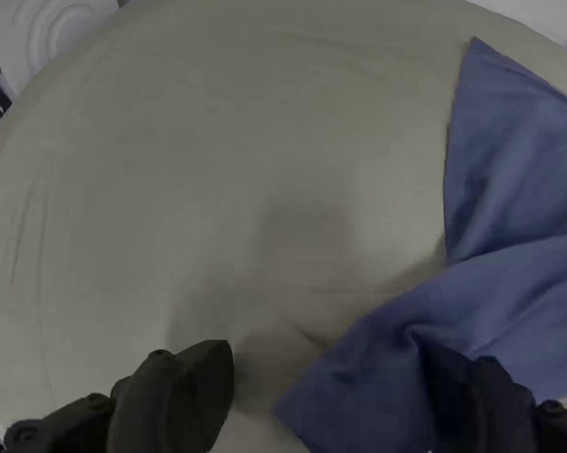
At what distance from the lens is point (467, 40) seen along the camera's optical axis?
24.7cm

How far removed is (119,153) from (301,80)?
0.157 meters

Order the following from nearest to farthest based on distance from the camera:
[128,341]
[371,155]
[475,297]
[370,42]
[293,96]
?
1. [475,297]
2. [128,341]
3. [371,155]
4. [293,96]
5. [370,42]

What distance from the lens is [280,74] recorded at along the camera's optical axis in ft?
0.662

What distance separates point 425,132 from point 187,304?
0.187 metres

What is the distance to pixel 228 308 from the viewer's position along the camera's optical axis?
0.427 feet

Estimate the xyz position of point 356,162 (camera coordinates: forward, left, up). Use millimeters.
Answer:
(153, -43, 39)

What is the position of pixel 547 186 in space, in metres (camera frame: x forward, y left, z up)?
(0.128, -0.196, 0.033)

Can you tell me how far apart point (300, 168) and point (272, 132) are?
0.036 metres

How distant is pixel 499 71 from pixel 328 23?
214 mm

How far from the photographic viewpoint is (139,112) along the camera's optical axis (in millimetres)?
204

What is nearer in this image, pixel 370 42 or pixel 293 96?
pixel 293 96

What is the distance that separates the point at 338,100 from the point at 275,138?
5.7cm

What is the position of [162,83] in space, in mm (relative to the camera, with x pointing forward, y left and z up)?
(224, 124, 141)

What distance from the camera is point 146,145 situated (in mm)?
182

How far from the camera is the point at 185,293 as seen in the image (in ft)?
0.440

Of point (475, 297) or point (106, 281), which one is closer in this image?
point (475, 297)

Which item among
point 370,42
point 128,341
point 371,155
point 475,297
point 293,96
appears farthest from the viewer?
point 370,42

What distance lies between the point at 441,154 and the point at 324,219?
0.095 m

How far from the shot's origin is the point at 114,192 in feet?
0.549

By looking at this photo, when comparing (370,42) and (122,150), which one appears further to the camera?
(370,42)

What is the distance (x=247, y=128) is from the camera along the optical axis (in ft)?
0.569

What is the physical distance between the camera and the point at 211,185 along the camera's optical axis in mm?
158
